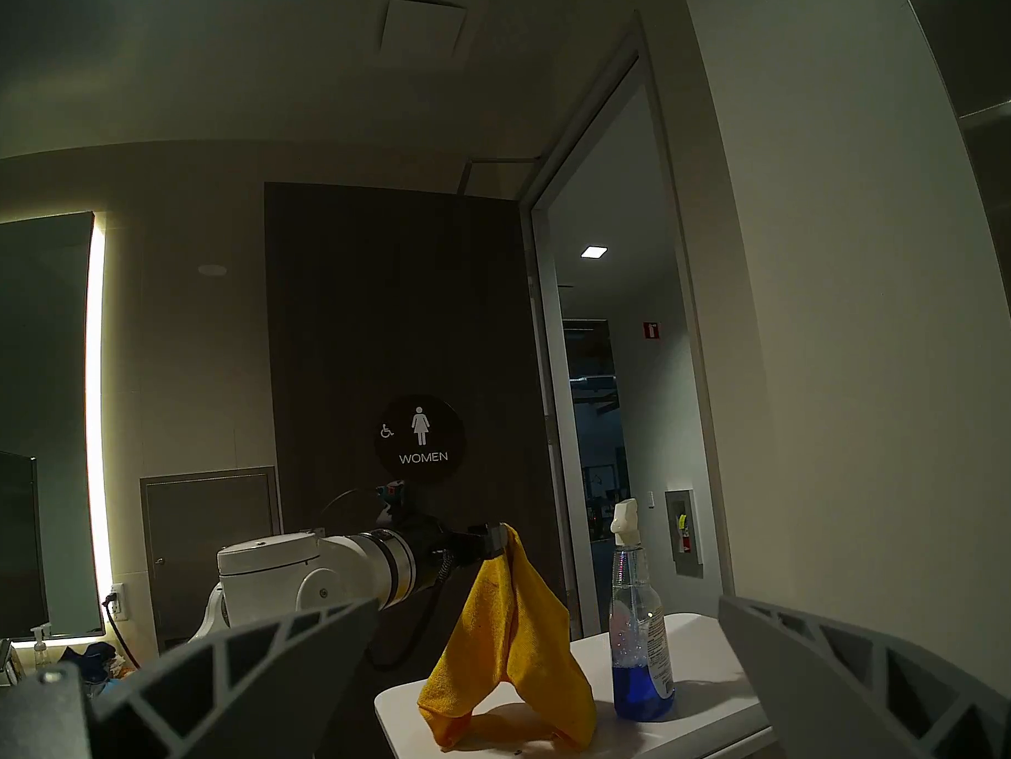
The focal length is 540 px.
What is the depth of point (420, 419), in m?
1.76
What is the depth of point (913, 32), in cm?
36.8
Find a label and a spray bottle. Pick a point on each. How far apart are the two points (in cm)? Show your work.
Label: at (654, 629), depth ≈ 66.5 cm
Spray bottle: at (644, 690), depth ≈ 64.7 cm
Offset in the image plane ≈ 7.3 cm
Depth offset = 66.5 - 64.7 = 1.8 cm
Distance = √(offset in the image plane² + depth offset²) = √(7.3² + 1.8²) = 7.5 cm
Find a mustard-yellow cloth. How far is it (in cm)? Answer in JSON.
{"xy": [512, 629], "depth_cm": 59.5}
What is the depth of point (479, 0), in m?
1.39
